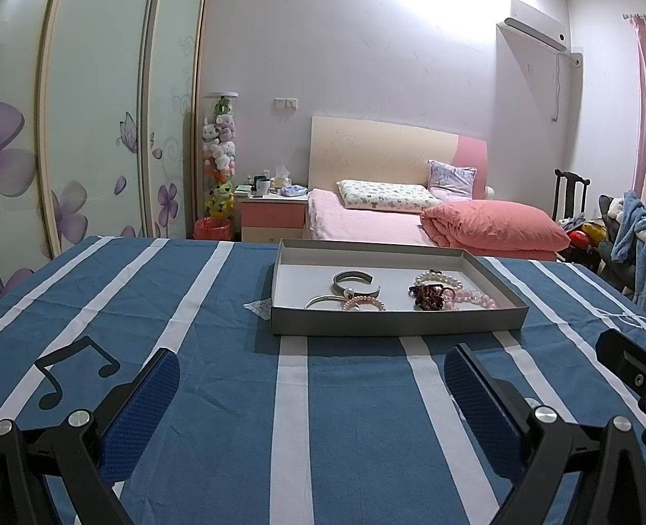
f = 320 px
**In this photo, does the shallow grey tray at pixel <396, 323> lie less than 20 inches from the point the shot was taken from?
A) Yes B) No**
A) Yes

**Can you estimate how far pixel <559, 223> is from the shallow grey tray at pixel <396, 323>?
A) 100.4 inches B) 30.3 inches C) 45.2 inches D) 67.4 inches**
A) 100.4 inches

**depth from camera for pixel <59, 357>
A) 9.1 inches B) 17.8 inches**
A) 9.1 inches

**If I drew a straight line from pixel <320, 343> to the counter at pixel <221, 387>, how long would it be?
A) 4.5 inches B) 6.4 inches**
A) 4.5 inches

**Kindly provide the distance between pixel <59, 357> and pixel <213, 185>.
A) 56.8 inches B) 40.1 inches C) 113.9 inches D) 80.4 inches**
D) 80.4 inches

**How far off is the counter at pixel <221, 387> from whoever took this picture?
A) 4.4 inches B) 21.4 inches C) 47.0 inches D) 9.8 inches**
D) 9.8 inches

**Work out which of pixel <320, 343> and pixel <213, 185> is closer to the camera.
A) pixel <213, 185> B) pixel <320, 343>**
B) pixel <320, 343>

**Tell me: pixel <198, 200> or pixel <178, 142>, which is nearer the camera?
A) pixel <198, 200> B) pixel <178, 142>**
B) pixel <178, 142>

